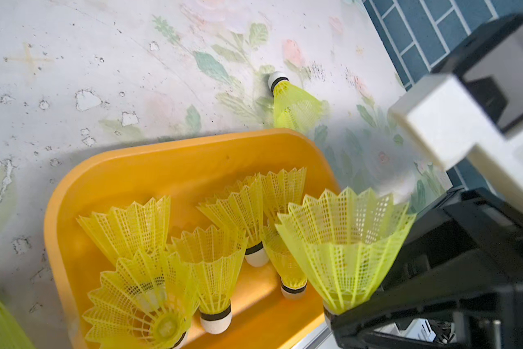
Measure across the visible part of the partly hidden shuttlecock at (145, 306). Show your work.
Physical size: about 6.6 cm
Opposite edges: (92, 302), (195, 311)
Apparent size = sqrt((195 - 92)^2 + (311 - 302)^2) = 103 px
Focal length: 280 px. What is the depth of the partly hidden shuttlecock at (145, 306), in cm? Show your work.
Distance = focal length * physical size / apparent size = 280 * 6.6 / 103 = 17.9 cm
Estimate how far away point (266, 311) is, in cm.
26.9
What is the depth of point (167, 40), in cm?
30.6
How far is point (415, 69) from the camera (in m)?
0.618
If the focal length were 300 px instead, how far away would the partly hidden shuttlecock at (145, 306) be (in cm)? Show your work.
Distance = focal length * physical size / apparent size = 300 * 6.6 / 103 = 19.2 cm
